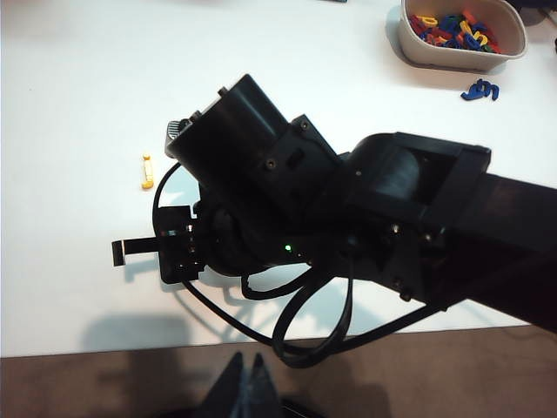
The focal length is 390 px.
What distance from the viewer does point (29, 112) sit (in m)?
0.432

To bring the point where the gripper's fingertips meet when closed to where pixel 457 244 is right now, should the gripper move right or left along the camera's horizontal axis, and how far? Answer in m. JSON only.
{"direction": "right", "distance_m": 0.073}

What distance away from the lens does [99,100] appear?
1.486 feet

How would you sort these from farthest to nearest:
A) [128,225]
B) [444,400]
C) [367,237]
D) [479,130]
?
[444,400]
[479,130]
[128,225]
[367,237]

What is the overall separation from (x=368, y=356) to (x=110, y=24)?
3.324ft

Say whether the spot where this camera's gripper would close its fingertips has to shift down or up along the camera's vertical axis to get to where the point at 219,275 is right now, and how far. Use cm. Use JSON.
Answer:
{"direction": "down", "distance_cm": 3.0}

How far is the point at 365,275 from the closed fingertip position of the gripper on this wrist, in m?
0.099

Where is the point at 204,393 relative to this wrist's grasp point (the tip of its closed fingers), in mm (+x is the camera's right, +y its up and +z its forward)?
(-199, -429, 918)

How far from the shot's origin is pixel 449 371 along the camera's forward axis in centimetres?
115.7

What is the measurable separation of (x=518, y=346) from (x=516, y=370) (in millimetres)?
73

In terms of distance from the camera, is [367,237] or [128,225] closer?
[367,237]

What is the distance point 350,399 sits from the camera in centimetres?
107.7

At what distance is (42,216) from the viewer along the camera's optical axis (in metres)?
0.397

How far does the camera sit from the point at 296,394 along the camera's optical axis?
1.057 meters

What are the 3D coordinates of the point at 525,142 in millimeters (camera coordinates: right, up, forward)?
(335, 95, 556)

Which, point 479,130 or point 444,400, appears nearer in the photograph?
point 479,130

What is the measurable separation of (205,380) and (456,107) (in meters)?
0.872

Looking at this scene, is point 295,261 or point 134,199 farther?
point 134,199

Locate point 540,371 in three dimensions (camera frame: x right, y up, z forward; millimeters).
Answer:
(779, -493, 1208)

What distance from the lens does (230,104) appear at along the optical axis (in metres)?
0.187

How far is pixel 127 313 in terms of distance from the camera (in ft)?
1.254

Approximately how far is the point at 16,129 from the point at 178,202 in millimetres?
188

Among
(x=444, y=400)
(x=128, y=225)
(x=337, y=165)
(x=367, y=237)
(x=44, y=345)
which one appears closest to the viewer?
(x=367, y=237)

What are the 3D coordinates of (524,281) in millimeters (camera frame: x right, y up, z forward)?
(84, -25, 139)

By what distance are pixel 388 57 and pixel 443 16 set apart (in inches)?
4.61

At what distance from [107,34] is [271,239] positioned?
1.358 feet

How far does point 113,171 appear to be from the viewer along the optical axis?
16.84 inches
